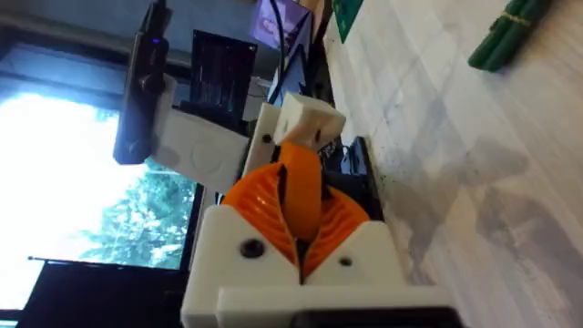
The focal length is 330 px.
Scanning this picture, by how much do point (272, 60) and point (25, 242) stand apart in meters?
2.88

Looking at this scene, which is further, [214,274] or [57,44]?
[57,44]

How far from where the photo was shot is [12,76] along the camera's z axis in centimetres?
274.1

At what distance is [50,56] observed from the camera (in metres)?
2.69

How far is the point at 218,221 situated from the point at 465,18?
0.33 meters

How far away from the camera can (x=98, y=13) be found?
8.099 feet

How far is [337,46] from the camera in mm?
731

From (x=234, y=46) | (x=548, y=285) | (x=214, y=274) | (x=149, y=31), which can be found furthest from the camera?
(x=234, y=46)

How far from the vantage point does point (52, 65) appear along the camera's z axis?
2723 mm

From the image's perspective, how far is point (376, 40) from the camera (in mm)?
542

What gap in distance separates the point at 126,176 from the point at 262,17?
2773mm

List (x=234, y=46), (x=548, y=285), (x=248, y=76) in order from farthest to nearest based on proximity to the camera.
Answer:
(x=248, y=76) → (x=234, y=46) → (x=548, y=285)

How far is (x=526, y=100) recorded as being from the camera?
0.26 meters

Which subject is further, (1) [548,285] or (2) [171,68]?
(2) [171,68]

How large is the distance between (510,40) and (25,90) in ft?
11.75

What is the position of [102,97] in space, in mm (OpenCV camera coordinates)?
(-1680, -541, 2899)

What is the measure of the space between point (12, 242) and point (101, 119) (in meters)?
1.35

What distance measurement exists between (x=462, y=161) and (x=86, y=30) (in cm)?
299.6

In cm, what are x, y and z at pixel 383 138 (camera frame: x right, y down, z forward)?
(12.2, -2.9, 46.0)

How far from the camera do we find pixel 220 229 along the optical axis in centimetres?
14.9

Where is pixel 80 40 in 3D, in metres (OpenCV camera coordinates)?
(-1.657, -0.916, 2.566)

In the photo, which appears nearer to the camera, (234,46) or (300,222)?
(300,222)

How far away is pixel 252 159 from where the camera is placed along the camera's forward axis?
27.5cm
